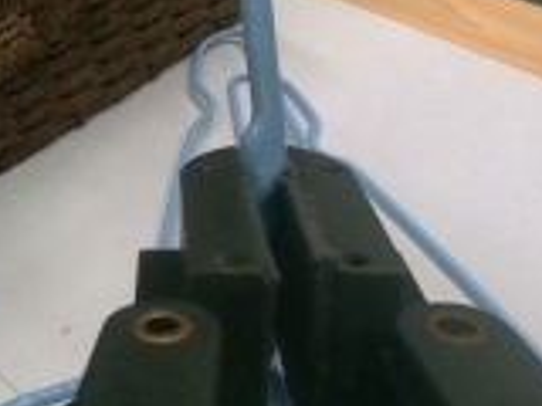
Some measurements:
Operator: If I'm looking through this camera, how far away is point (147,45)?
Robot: 15.1 inches
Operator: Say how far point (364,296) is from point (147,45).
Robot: 12.9 inches
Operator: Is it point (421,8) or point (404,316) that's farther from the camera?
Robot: Point (421,8)
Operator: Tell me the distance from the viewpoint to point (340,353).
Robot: 3.1 inches
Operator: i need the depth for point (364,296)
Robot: 3.1 inches
